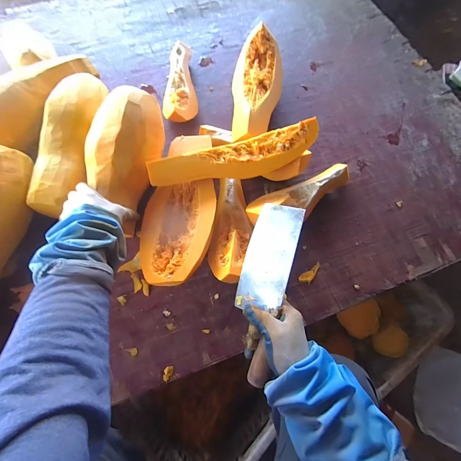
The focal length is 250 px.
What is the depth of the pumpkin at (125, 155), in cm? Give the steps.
Edge pixels: (147, 92), (102, 195)
True span ~ 23.3 cm
Span in pixels = sqrt((147 - 102)**2 + (195 - 92)**2) = 112 px
Depth = focal length * true span / span in pixels = 250 * 23.3 / 112 = 52.0 cm
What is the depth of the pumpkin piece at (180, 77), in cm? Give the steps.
Edge pixels: (180, 41), (180, 122)
True span ~ 22.1 cm
Span in pixels = 122 - 41 = 81 px
Depth = focal length * true span / span in pixels = 250 * 22.1 / 81 = 68.2 cm
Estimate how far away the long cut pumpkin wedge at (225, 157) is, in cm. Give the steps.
Edge pixels: (151, 184), (317, 138)
True span ~ 35.8 cm
Span in pixels = sqrt((317 - 151)**2 + (184 - 138)**2) = 172 px
Depth = focal length * true span / span in pixels = 250 * 35.8 / 172 = 52.0 cm
